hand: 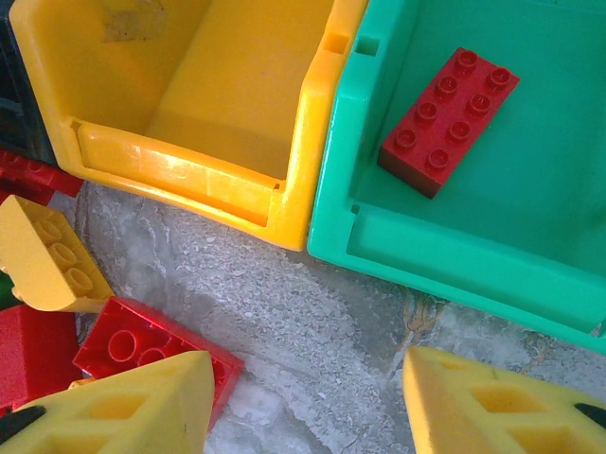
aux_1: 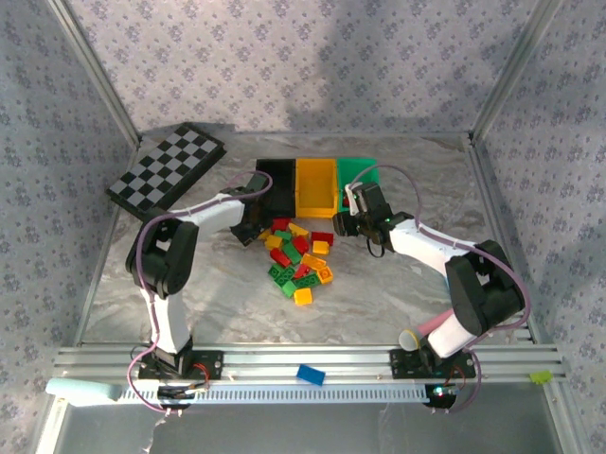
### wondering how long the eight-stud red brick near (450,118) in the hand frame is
66 millimeters

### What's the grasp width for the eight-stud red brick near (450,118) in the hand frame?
31 millimeters

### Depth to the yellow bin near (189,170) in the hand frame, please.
149 millimeters

